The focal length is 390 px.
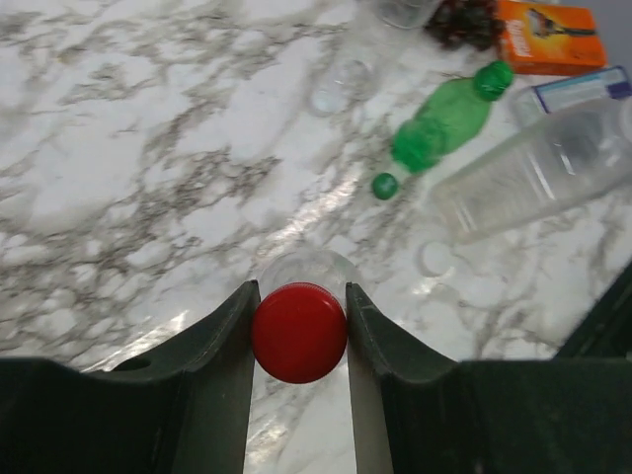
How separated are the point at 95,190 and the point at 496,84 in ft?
1.216

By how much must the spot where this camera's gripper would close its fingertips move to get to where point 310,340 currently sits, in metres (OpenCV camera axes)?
(0.004, 0.012, -0.028)

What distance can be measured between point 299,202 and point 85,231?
206 millimetres

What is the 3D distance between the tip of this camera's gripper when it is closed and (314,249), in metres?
0.258

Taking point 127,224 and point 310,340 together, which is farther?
point 127,224

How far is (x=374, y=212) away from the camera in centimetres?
43.7

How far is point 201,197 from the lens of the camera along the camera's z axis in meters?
0.387

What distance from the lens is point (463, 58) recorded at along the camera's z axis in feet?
1.726

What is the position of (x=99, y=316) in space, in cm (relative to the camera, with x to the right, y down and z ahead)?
(-19.4, 6.6, 33.8)

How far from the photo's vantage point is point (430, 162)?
429 millimetres

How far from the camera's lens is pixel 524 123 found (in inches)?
20.53

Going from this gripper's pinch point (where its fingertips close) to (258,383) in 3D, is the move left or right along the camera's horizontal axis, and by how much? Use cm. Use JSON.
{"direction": "left", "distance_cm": 5.1}

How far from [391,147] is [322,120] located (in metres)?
0.086

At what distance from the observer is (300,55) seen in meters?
0.455

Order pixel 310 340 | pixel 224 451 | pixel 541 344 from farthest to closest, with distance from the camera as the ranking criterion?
pixel 541 344 → pixel 310 340 → pixel 224 451

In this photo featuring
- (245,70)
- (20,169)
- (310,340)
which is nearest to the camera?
(310,340)

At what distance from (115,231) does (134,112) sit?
0.409ft

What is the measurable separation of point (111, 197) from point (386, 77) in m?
0.347

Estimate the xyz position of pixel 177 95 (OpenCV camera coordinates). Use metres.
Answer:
(-0.148, -0.153, 0.403)

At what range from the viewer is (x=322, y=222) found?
1.367 ft

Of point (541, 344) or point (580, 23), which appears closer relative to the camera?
point (541, 344)

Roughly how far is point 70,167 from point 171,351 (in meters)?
0.354

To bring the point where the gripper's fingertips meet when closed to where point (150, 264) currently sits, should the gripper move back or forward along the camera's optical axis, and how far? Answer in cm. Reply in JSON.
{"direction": "forward", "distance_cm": 21.1}

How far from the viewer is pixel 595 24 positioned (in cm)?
63.0

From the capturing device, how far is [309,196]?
0.419 m

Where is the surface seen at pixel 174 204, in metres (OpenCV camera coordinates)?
(-0.141, -0.036, 0.378)
